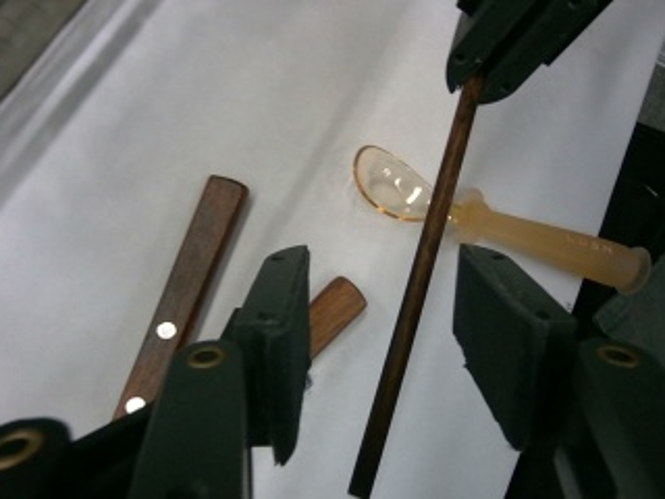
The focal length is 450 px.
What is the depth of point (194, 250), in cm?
16.6
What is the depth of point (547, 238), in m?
0.185
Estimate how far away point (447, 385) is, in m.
0.177
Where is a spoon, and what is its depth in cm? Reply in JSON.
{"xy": [612, 265], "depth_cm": 18.1}
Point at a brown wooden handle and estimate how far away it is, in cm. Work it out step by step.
Pixel: (210, 229)
Opposite edges: (163, 294), (200, 309)
Span in pixels = √((200 - 163)² + (309 - 294)²) = 40 px
Real span ≈ 1.4 cm
Depth = focal length · real span / span in pixels = 450 · 1.4 / 40 = 15.8 cm
